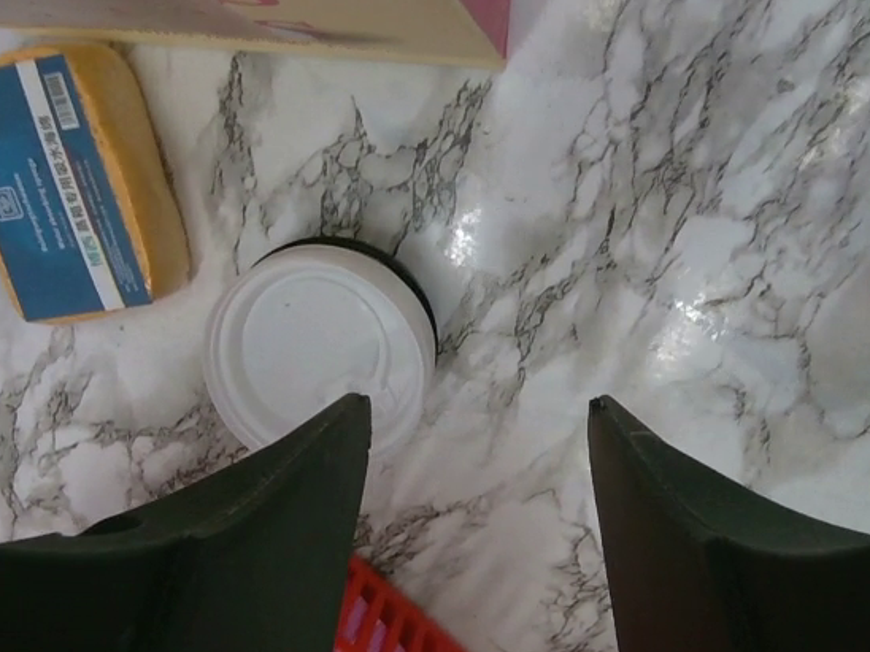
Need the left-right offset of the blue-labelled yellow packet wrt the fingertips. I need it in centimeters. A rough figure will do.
16 centimetres to the left
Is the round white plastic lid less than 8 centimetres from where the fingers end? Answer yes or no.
no
